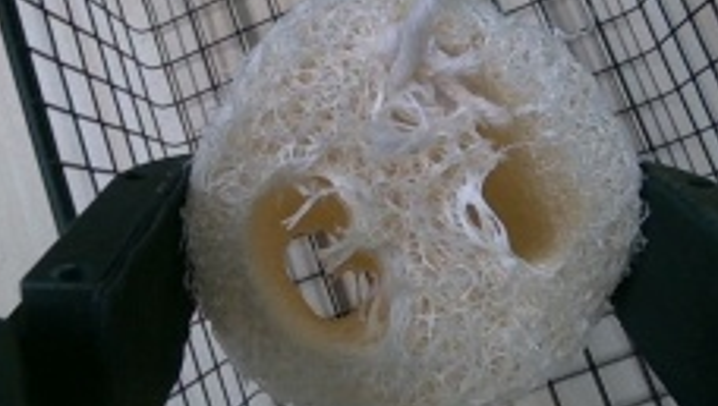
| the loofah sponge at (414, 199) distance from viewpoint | 7.8 cm |
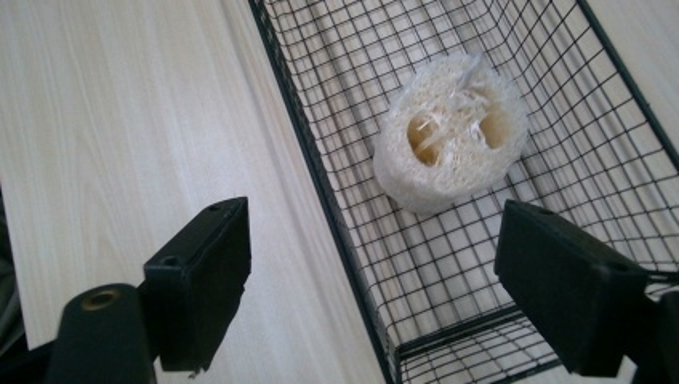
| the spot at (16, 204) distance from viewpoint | 26.4 cm |
